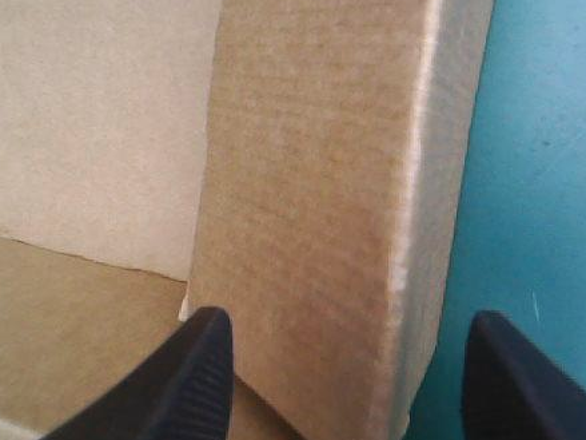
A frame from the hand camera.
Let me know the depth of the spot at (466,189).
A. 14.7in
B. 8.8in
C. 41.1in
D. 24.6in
B

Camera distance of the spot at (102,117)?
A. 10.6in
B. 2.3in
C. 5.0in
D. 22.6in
A

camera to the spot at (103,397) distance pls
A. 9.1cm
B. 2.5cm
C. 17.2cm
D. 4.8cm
A

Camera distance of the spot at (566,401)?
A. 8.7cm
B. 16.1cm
A

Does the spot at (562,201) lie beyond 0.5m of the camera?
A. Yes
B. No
B

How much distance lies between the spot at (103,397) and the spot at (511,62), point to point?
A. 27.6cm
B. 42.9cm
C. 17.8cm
C

